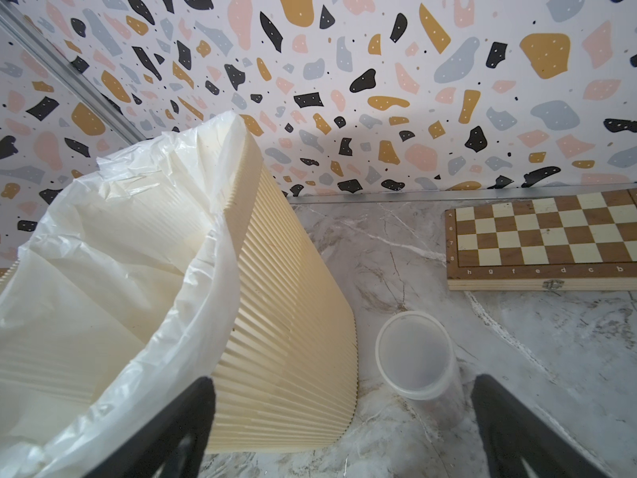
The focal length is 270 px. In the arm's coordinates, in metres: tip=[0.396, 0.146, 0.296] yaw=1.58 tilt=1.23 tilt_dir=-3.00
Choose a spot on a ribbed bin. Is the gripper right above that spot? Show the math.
Ribbed bin: at (290, 331)
Going straight down, the gripper lands at: (441, 464)
Error right in the picture ≈ -0.077 m
Error up in the picture ≈ 0.065 m
Picture right, in the arm's axes = (cos(yaw), sin(yaw)) = (cos(1.58), sin(1.58)) = (-0.009, 1.000)
Picture up, in the arm's axes = (-sin(yaw), cos(yaw)) = (-1.000, -0.009)
Move = error right × picture right + error up × picture up = -0.077 × (-0.009, 1.000) + 0.065 × (-1.000, -0.009) = (-0.064, -0.078) m
Target = tip + move = (0.396, 0.146) + (-0.064, -0.078) = (0.332, 0.068) m
Distance to move = √((-0.064)² + (-0.078)²) = 0.101 m
Lined up (within 0.02 m)? 0.101 ≥ 0.02, so no
